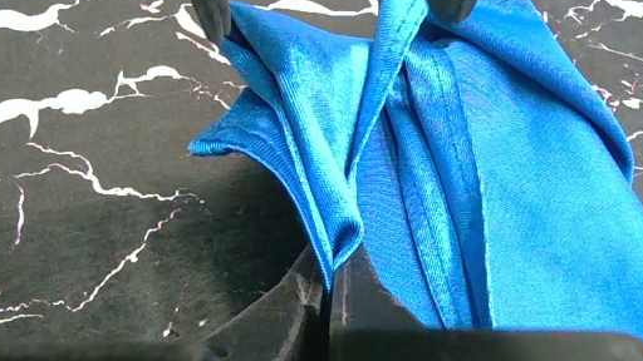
Q: Should the TCP slide left or right to align with the cloth seen at (436,137)? Answer in a sentence.
A: I'd say right.
Q: How far is the cloth seen at (436,137) from me, looking through this camera? (Unit: cm) Tell me briefly.
A: Somewhere near 16.4cm.
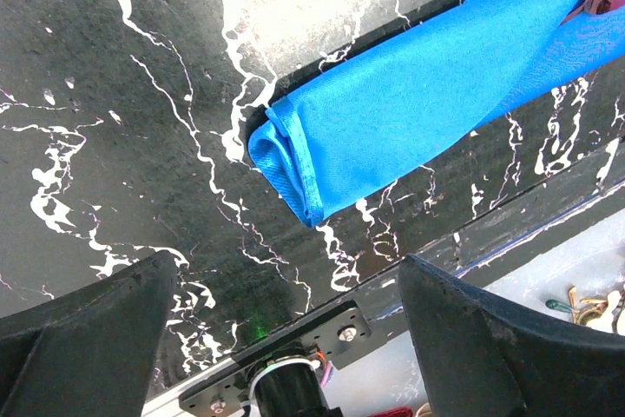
Q: Should the TCP slide left or right to align with the cloth seen at (381,113)? Answer in a sentence.
A: I'd say right.
Q: How far is the cloth seen at (381,113) from me, looking through this camera? (Unit: cm) Tell me briefly.
A: Somewhere near 21.7cm.
